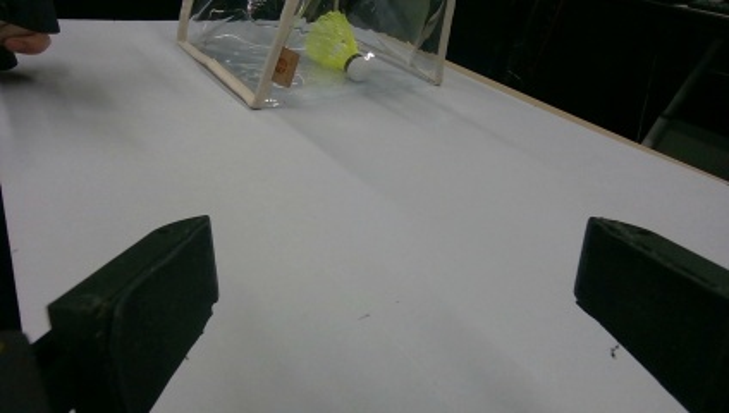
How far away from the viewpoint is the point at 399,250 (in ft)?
0.72

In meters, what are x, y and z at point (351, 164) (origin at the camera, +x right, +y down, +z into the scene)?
(-0.009, -0.032, 0.287)

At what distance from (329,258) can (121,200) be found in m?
0.13

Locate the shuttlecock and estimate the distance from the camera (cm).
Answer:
(334, 42), 43.4 cm

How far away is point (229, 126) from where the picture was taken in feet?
1.00

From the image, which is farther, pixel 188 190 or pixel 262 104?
pixel 262 104

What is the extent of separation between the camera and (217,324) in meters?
0.16

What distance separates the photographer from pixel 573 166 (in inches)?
13.45

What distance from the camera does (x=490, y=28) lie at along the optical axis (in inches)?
60.87

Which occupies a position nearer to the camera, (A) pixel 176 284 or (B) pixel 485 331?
(A) pixel 176 284

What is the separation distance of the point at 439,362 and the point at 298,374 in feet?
0.20

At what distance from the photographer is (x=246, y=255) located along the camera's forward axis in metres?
0.20

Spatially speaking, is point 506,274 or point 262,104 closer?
point 506,274

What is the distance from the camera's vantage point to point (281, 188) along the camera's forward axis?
0.819ft

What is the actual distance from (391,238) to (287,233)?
0.06 meters

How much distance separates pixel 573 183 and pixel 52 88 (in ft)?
1.46

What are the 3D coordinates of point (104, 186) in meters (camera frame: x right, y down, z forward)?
(-0.157, -0.011, 0.223)

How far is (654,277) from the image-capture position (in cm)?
7.1
